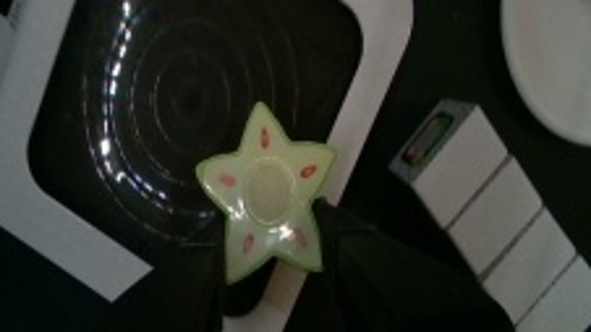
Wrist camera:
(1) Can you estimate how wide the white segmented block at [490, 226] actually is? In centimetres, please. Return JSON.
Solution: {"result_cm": 2.1}
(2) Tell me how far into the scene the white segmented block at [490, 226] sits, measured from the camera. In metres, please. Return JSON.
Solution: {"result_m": 0.174}
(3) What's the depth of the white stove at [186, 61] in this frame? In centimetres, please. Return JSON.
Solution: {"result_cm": 20.0}
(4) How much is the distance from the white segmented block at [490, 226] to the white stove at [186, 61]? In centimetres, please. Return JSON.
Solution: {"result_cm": 14.9}
